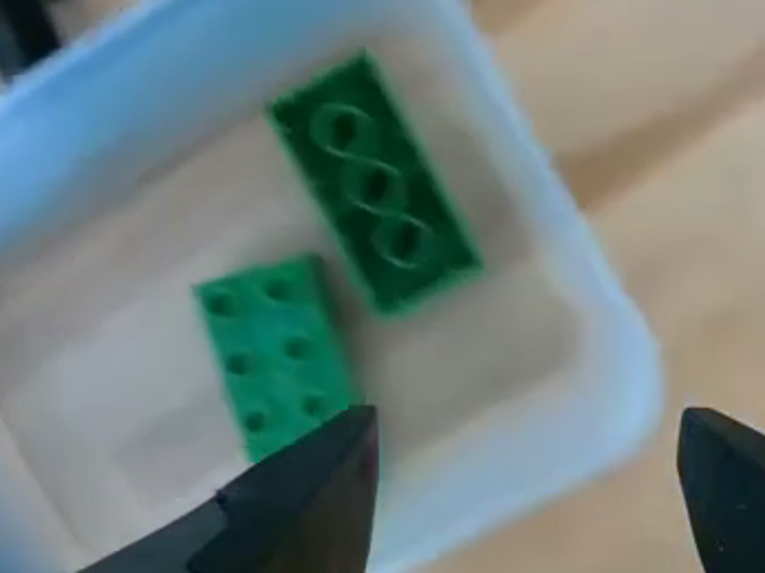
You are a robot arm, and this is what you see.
the green block seen at <411, 250> long side (mm) = 64
the green block seen at <411, 250> real width (mm) = 30
the green block seen at <411, 250> distance from lens (mm) = 192
